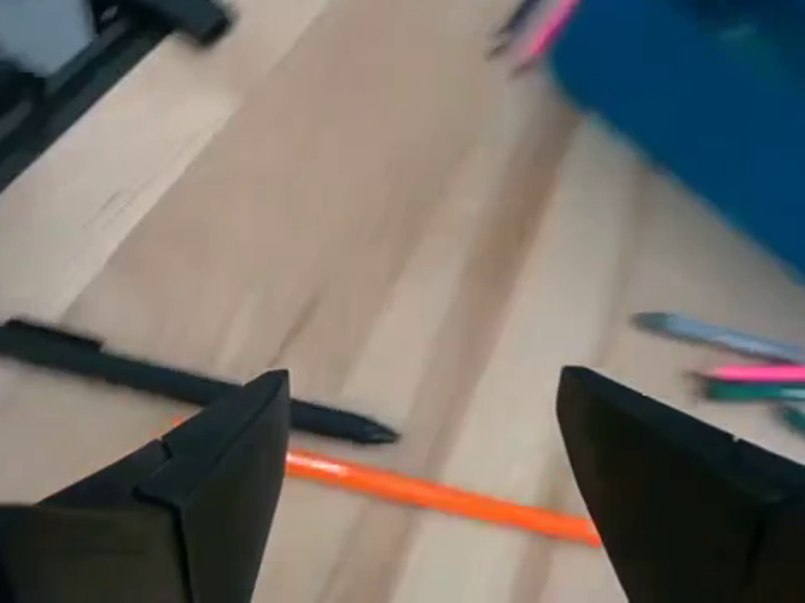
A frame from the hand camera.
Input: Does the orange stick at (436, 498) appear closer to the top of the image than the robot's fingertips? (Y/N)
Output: N.
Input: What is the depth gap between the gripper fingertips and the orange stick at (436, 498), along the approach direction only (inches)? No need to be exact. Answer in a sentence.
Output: Along the tool axis, the orange stick at (436, 498) sits beyond the tool tip by 2 inches.
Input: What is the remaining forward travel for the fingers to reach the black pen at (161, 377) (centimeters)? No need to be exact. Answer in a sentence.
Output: The approach depth from the fingertips to the black pen at (161, 377) is about 6 centimeters.
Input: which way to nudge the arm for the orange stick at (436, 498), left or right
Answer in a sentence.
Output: For alignment with the orange stick at (436, 498), the direction of travel is right.
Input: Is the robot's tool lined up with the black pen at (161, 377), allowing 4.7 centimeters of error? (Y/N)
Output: N
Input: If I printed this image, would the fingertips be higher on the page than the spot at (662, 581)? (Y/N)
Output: Y.
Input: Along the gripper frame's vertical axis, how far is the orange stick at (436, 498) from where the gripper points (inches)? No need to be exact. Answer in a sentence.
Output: The gripper's vertical error to the orange stick at (436, 498), expressed in its own frame, is 3 inches down.
